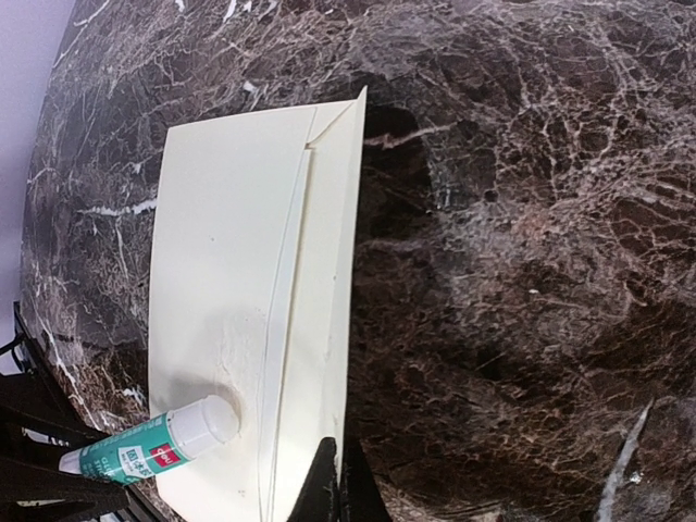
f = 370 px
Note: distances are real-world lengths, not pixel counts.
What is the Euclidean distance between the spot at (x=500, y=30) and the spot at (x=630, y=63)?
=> About 0.040 m.
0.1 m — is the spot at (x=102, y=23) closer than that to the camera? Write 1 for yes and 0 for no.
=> 0
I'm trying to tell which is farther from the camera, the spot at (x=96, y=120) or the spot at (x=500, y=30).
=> That would be the spot at (x=96, y=120).
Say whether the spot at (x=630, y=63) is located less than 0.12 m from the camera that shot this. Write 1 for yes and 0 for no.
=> 1
